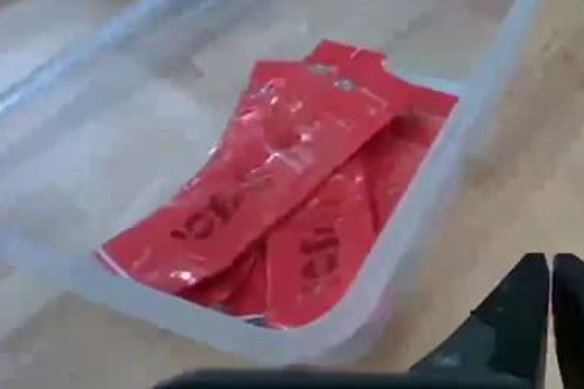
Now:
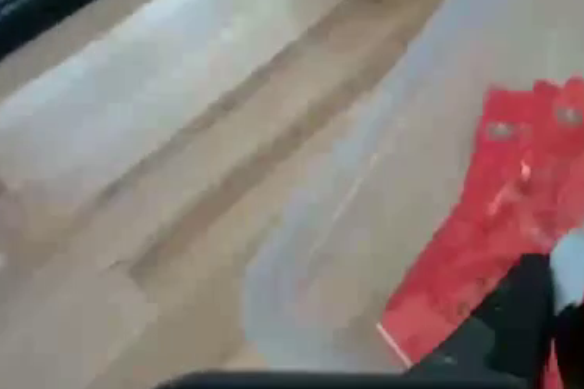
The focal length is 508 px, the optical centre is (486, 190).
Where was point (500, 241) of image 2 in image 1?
[244, 165]
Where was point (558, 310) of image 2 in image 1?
on the gripper
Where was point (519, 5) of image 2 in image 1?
[303, 11]
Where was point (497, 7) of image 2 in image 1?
[283, 14]
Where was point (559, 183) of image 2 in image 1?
[303, 112]
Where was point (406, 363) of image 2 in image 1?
[141, 287]
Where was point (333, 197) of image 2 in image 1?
[97, 167]
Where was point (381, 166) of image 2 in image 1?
[153, 137]
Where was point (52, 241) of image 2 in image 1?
out of view
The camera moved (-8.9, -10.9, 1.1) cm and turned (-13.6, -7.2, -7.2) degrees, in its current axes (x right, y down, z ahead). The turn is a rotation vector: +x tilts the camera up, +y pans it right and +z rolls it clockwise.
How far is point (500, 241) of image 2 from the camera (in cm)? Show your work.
Match in image 1: (244, 165)
Lens distortion: small
With the camera's turn undone = (244, 165) rotated by (13.6, 7.2, 7.2) degrees = (322, 18)
Parallax in y = 18 − 241 = -223 px
Pixels from centre = 18 − 190 = -172 px
Depth = (focal length × move down − pixels from centre × move ahead) ÷ parallax = (508 × (-10.9) − (-172) × 1.1) ÷ (-223) = (-5537.2 − (-189.2)) ÷ (-223) = -5348 ÷ (-223) = 24.0 cm
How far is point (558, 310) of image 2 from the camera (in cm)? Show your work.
Match in image 1: it moves with the camera, so can't triangulate
Depth by eye ≈ 8.7 cm
